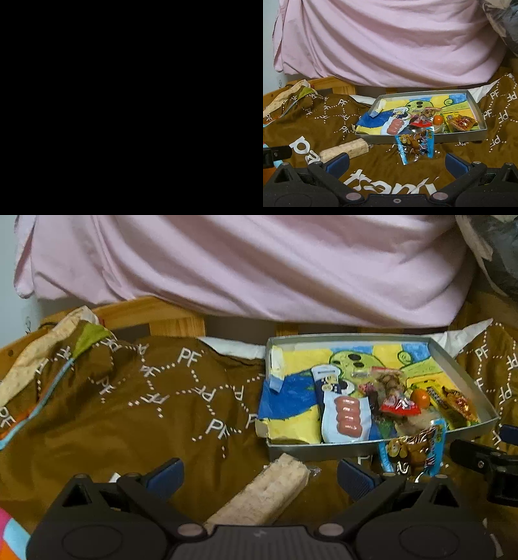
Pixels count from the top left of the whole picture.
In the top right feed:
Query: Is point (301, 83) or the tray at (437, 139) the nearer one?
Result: The tray at (437, 139) is closest.
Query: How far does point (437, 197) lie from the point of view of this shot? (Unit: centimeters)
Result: 5.1 cm, roughly.
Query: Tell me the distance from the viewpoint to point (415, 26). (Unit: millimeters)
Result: It's 536 mm away.
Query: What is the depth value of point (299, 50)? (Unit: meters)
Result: The depth is 0.638 m.
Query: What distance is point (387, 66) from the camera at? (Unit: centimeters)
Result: 56.8 cm or so.
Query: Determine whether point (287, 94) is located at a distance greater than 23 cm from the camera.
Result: Yes
